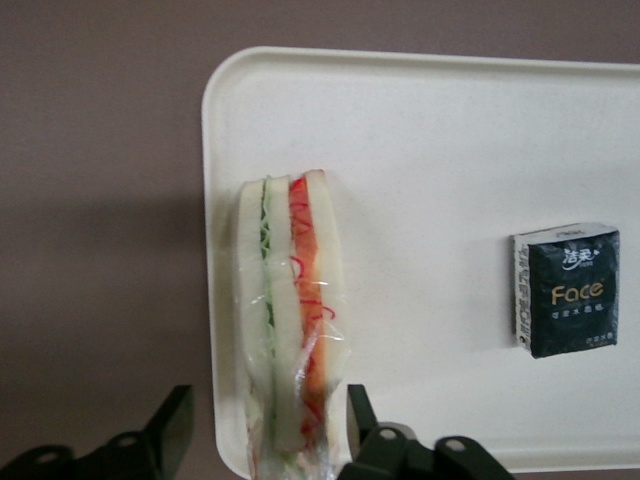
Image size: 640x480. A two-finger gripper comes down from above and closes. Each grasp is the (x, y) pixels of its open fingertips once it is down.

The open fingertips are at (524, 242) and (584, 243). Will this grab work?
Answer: No

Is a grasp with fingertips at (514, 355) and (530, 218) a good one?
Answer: Yes

